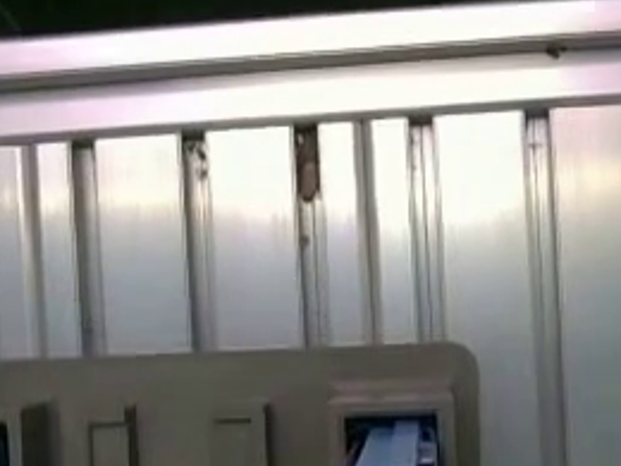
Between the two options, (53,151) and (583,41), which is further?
(53,151)

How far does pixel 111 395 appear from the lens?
0.33 m

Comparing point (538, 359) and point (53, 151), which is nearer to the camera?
point (538, 359)

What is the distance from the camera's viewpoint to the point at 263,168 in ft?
1.10

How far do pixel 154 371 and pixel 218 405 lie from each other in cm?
2.6

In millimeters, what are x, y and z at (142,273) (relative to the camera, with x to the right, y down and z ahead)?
(-59, 15, 337)

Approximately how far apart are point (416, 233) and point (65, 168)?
0.414 ft

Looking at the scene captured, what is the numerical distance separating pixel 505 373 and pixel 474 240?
0.05m

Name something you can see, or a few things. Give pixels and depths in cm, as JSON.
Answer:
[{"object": "holder", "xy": [175, 440], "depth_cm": 32.1}]

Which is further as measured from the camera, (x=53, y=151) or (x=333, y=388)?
(x=53, y=151)

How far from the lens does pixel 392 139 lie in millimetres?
330

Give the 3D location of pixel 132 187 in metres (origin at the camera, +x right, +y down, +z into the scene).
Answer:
(-0.062, -0.015, 0.340)

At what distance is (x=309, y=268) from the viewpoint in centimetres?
33.4

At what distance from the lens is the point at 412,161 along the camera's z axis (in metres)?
0.33

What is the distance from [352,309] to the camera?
32.7 centimetres

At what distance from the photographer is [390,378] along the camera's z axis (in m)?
0.31

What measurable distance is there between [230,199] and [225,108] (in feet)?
0.10

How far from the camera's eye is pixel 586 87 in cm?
32.2
